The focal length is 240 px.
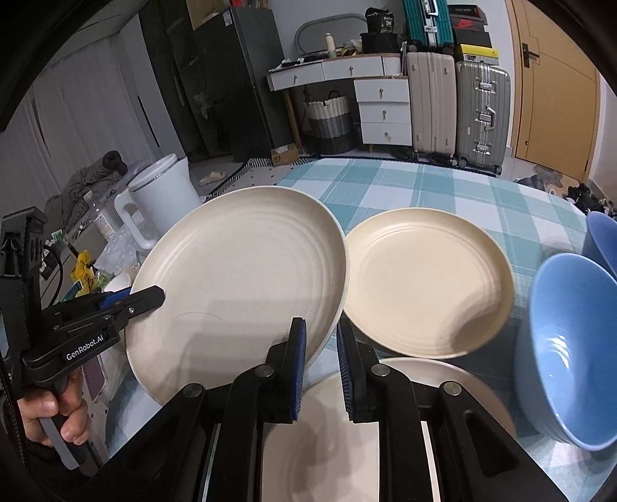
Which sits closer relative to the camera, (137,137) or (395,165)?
(395,165)

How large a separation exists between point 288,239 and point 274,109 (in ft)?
6.98

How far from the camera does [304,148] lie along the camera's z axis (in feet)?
6.60

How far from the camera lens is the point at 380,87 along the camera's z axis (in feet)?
4.16

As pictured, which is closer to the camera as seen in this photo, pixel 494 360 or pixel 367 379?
pixel 367 379

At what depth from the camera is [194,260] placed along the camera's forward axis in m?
0.18

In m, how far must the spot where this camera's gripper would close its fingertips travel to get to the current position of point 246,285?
0.07

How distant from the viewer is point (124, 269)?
488 millimetres

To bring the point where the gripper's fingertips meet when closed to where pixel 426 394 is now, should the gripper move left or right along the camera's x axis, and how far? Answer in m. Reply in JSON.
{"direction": "right", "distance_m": 0.034}

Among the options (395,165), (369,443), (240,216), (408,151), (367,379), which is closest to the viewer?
(367,379)

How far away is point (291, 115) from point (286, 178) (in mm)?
1723

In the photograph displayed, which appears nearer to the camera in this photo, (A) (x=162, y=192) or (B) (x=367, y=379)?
(B) (x=367, y=379)

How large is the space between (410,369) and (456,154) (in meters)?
1.78

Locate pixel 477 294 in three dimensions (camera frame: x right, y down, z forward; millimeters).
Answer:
(174, 31, 218)

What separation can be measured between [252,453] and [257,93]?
2213mm

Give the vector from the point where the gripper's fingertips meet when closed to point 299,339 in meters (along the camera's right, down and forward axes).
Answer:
(-0.009, -0.008, -0.038)

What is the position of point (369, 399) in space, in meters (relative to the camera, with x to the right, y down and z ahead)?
(0.016, 0.042, 0.065)

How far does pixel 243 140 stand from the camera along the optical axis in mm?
2004

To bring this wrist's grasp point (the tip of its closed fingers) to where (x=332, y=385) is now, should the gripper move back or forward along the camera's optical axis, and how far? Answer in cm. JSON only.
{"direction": "forward", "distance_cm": 5.7}

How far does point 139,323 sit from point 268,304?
10.4 centimetres

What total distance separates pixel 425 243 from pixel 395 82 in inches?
62.17

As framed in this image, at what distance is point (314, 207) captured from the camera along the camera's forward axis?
0.582 ft

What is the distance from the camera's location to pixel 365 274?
0.27 m

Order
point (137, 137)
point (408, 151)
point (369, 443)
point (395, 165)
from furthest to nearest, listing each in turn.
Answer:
point (137, 137) → point (408, 151) → point (395, 165) → point (369, 443)

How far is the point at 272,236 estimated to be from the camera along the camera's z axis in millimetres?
183

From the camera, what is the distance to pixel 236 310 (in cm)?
15.8

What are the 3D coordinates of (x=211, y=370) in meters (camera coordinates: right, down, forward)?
(-0.069, 0.067, 0.130)
